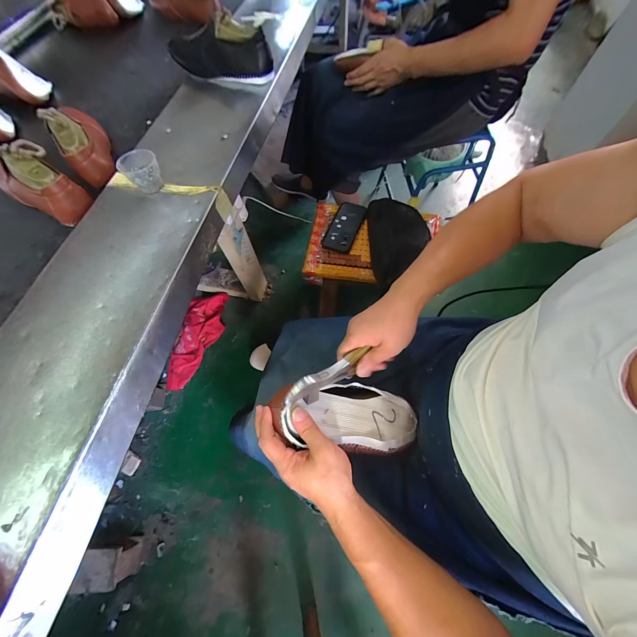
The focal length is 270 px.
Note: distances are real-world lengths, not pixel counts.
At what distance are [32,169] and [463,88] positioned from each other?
983 mm

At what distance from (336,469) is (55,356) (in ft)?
1.37

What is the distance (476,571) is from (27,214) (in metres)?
0.95

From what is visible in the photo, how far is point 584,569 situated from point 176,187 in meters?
0.68

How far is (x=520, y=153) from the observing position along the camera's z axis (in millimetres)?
1561

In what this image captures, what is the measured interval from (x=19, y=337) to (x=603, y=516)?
26.23 inches

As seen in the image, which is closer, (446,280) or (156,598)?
(446,280)

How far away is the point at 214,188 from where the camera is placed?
1.631ft

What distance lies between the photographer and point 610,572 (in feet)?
0.54

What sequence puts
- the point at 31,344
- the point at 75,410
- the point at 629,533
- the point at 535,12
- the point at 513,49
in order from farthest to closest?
the point at 513,49 > the point at 535,12 > the point at 31,344 > the point at 75,410 > the point at 629,533

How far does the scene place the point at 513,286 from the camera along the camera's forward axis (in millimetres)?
510

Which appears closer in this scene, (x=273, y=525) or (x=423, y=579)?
(x=423, y=579)

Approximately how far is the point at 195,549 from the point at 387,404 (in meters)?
0.89

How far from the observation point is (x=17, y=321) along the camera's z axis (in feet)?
1.34

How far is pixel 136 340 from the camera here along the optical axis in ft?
1.28

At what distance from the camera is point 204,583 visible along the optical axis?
0.83m

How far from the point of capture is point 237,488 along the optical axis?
3.030 ft

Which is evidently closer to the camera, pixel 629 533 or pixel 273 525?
pixel 629 533

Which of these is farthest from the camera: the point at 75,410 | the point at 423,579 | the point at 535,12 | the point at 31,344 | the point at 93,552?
the point at 93,552

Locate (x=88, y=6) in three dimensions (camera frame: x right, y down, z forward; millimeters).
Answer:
(-703, -954, 839)

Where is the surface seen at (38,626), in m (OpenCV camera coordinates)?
(-0.299, 0.330, 0.293)

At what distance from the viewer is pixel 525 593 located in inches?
12.31

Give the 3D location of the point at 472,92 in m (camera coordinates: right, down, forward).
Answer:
(0.411, -0.603, 0.732)
